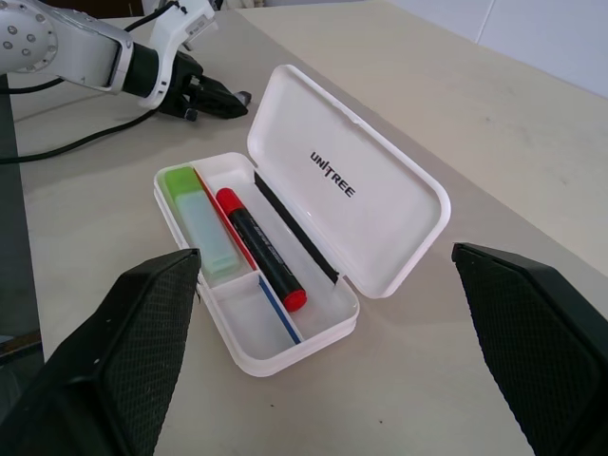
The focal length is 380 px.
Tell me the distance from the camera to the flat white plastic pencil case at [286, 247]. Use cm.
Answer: 29
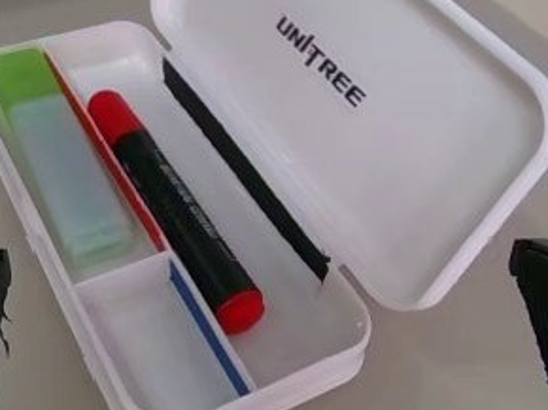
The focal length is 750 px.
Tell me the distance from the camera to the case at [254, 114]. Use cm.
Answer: 30
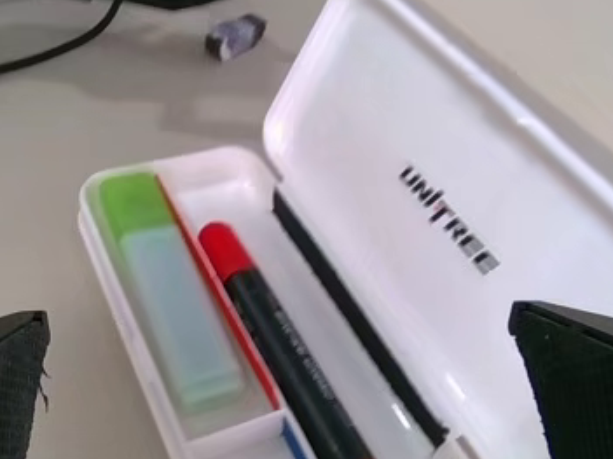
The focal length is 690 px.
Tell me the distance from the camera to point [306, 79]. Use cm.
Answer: 30
